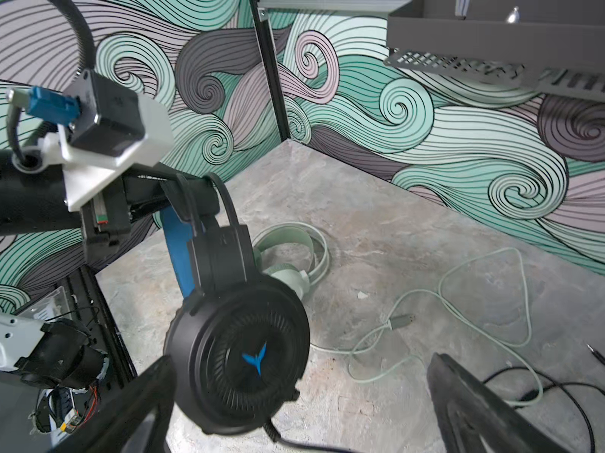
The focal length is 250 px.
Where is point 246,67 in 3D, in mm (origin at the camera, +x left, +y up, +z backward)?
(170, 457, -778)

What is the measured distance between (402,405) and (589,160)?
479 millimetres

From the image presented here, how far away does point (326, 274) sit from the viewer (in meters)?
0.57

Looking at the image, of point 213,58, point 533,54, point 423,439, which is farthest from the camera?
point 213,58

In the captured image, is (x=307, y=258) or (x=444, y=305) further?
(x=307, y=258)

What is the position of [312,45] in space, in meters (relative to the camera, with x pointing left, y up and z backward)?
(-0.027, 0.453, -0.677)

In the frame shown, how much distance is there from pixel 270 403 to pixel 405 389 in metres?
0.32

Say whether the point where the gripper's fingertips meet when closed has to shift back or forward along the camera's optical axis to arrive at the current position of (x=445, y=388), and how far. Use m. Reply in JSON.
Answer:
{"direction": "back", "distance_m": 0.017}

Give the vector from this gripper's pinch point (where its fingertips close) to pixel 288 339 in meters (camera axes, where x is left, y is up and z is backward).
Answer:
(0.009, -0.030, -0.096)

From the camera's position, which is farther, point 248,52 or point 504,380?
point 248,52

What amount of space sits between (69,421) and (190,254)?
0.51 meters

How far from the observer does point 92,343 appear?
0.54m

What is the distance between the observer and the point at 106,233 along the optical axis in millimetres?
184

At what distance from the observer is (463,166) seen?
57.4 cm

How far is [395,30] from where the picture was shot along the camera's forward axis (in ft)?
1.19

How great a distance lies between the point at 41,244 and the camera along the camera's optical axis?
616mm

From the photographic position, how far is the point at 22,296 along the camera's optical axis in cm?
63.5

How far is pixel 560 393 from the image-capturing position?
0.38 m

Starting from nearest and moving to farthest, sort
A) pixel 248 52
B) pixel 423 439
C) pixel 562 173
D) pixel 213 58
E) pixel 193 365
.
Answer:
pixel 193 365
pixel 423 439
pixel 562 173
pixel 213 58
pixel 248 52

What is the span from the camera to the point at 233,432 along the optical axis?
17.1 centimetres

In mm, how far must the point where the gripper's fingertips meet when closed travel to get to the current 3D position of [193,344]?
91

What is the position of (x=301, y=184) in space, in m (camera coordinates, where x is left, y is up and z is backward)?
(0.000, 0.121, -0.775)

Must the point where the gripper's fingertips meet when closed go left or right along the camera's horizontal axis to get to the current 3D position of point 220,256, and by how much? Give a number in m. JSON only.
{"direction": "left", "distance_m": 0.057}

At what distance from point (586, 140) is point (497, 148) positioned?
12.0 cm

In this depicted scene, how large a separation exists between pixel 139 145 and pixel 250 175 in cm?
70.4

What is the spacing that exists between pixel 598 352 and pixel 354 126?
64.2 cm
